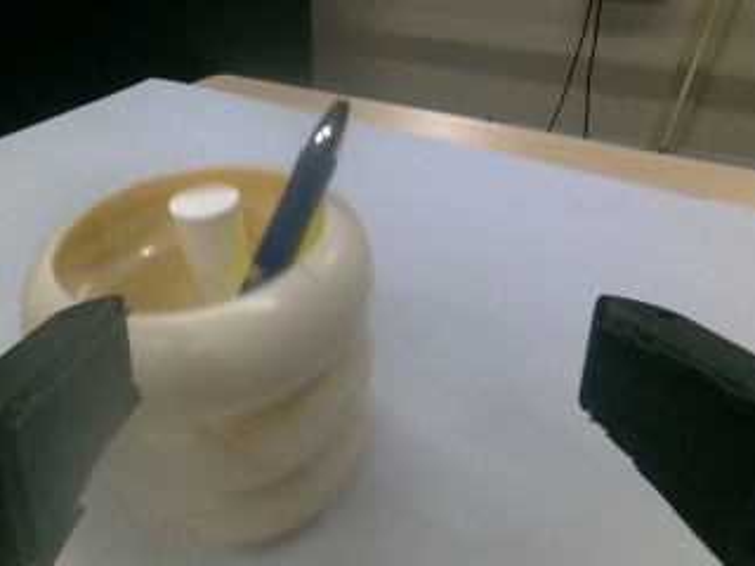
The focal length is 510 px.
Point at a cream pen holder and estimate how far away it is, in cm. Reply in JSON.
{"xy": [237, 446], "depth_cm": 13.5}
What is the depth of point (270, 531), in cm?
16.0
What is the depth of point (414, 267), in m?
0.28
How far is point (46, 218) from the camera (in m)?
0.36
